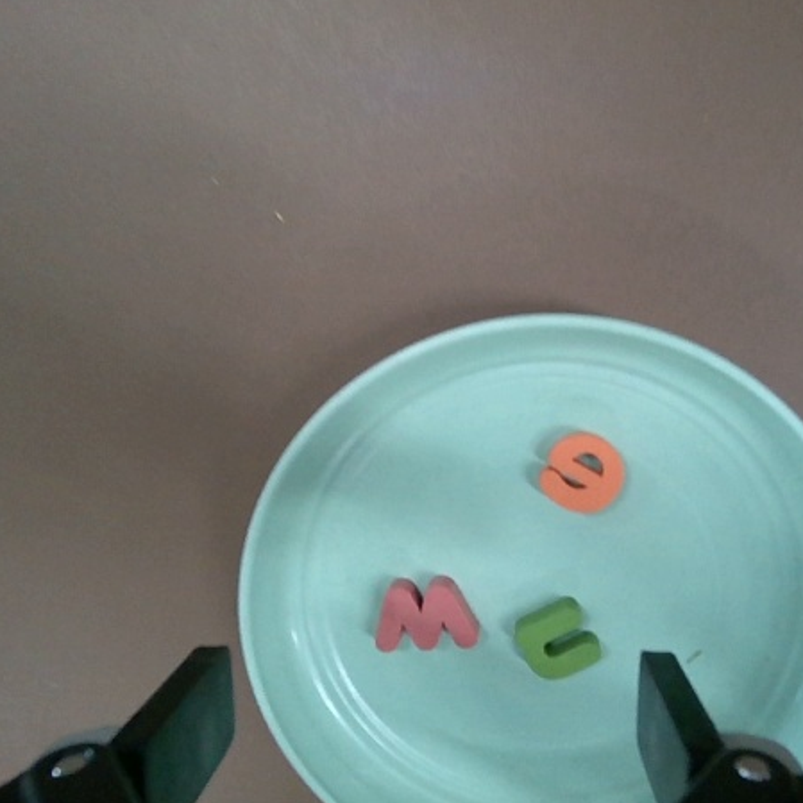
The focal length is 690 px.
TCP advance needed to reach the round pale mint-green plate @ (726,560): 0.066 meters
